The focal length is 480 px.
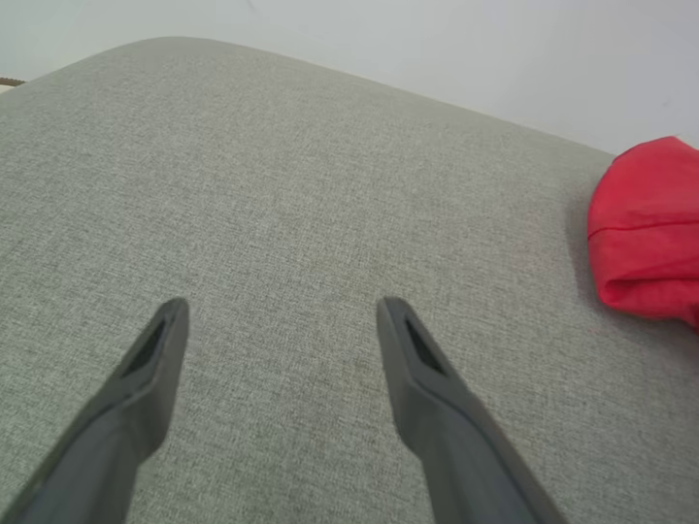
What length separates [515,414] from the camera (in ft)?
0.596

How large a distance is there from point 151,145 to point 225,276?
0.109m

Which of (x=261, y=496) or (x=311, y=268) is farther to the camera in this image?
(x=311, y=268)

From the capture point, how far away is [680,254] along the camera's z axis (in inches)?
8.78

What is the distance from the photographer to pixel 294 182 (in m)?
0.253

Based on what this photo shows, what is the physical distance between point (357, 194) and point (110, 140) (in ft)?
0.464

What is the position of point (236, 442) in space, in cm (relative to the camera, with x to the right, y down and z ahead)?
(-3.8, 6.1, 15.1)

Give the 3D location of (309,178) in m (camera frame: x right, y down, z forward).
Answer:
(-0.023, -0.046, 0.259)

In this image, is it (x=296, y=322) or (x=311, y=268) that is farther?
(x=311, y=268)

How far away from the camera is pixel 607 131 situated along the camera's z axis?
62.9 cm

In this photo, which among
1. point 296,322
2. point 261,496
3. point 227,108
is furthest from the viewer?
point 227,108

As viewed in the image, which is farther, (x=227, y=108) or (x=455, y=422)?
(x=227, y=108)

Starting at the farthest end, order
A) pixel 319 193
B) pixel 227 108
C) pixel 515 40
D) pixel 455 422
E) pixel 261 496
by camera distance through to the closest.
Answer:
pixel 515 40 → pixel 227 108 → pixel 319 193 → pixel 261 496 → pixel 455 422

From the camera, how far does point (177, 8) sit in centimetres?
61.0

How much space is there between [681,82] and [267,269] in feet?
1.974

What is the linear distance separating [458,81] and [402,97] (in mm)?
238

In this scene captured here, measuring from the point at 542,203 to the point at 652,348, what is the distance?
0.350ft

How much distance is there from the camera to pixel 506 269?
0.782 ft

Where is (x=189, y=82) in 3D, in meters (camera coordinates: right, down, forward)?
(-0.116, -0.131, 0.334)

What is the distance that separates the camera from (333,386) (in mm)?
172

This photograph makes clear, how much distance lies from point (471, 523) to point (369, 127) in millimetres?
297

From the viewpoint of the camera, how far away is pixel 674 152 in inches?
11.39

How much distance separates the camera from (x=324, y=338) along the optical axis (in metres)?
0.185
